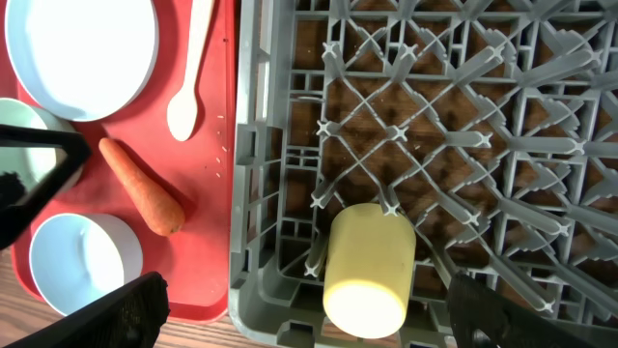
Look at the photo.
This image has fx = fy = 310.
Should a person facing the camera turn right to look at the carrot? yes
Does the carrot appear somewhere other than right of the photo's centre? yes
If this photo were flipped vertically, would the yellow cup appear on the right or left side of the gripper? right
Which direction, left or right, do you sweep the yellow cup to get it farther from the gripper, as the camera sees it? right
